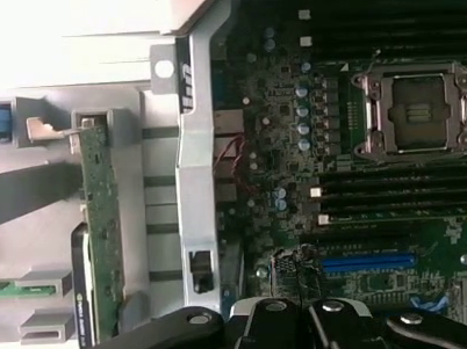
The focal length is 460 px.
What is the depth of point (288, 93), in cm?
35.8
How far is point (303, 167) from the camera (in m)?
0.360
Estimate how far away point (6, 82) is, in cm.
37.1
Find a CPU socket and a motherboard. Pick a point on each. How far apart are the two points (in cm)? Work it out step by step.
CPU socket: pixel (418, 104), depth: about 36.0 cm
Motherboard: pixel (403, 139), depth: about 35.9 cm
Difference across the image: about 3.0 cm
Depth difference = 36.0 - 35.9 = 0.1 cm
Distance = sqrt(difference across the image^2 + depth difference^2) = sqrt(3.0^2 + 0.1^2) = 3.0 cm
